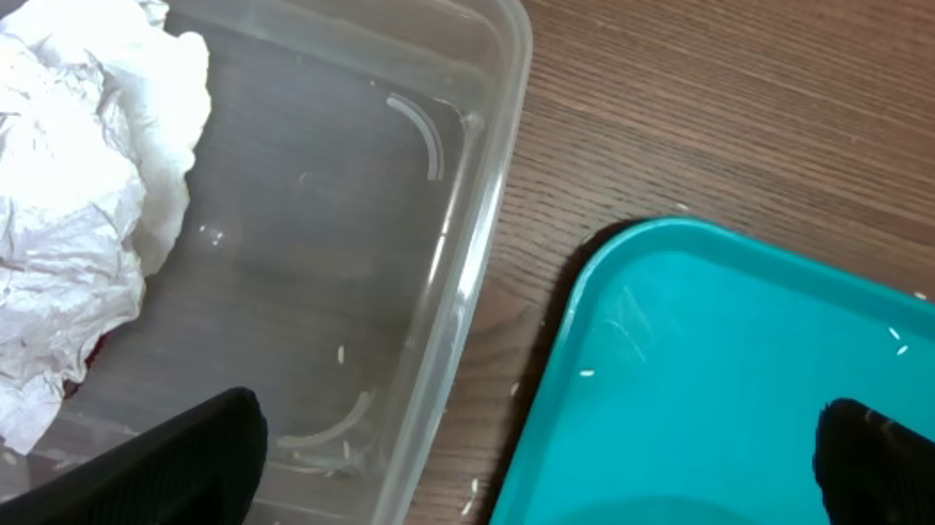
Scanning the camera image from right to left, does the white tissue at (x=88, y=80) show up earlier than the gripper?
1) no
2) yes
1
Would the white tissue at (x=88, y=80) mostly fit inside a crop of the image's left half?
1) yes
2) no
1
